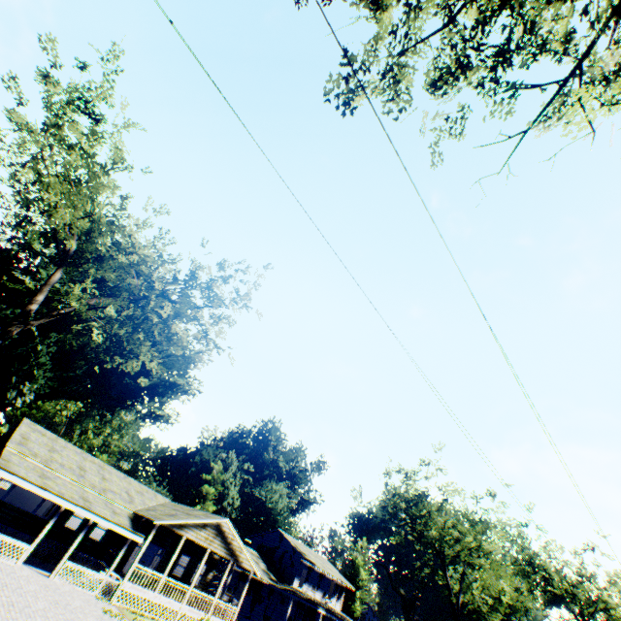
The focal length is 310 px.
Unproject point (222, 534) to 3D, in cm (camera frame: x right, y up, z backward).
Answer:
(-721, -1837, -2550)

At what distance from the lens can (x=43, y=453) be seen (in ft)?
74.7

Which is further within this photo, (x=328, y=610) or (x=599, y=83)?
(x=328, y=610)

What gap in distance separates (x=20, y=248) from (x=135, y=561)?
131 feet

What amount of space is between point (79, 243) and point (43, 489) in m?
15.1

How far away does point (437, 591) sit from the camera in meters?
72.9

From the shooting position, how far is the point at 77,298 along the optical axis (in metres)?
15.6

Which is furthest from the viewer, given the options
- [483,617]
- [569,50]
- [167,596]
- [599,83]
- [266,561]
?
[266,561]

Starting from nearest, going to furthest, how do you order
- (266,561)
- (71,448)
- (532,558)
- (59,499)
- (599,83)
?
(599,83), (59,499), (71,448), (266,561), (532,558)

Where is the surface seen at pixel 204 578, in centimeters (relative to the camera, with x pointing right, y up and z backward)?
(-965, -2436, -2819)

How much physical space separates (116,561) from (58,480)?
6.67 m

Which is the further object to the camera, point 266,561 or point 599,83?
point 266,561

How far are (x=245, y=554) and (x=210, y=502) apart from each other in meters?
25.7

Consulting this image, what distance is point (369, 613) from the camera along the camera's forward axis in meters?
76.2

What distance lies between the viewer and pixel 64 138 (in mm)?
17094

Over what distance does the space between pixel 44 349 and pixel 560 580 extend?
282 ft

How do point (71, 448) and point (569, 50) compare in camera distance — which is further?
point (71, 448)

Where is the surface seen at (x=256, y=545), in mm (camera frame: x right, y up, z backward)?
(-7691, -33604, -44344)

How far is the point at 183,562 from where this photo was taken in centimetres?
3197

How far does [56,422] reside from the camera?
246ft

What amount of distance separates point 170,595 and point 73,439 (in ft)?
201

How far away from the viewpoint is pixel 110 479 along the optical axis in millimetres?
26688

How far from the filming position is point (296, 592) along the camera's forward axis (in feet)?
110
